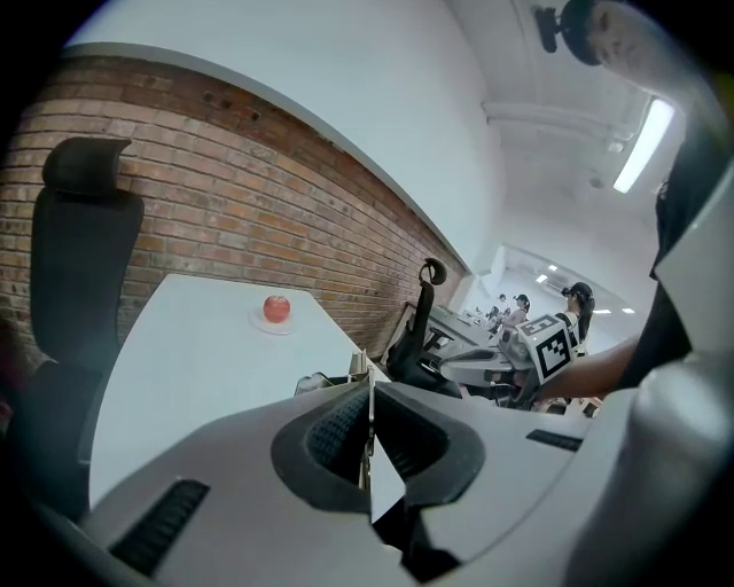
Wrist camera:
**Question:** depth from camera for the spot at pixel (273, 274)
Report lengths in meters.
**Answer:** 0.719 m or so.

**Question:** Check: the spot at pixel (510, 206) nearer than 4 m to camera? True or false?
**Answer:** true

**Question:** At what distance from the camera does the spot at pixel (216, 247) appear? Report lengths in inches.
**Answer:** About 20.1 in from the camera.

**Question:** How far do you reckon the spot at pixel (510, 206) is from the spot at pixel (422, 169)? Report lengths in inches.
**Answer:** Around 97.8 in, point to point.

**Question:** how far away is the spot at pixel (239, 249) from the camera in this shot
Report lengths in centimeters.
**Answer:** About 57.6 cm from the camera.

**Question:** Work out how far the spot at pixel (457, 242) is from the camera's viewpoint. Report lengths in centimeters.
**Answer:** 155.0 cm or so.

